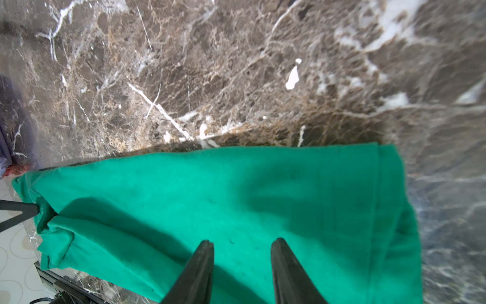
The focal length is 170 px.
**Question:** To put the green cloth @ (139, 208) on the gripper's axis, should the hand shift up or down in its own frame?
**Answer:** down

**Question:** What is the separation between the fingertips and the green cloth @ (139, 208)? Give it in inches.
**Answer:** 5.5

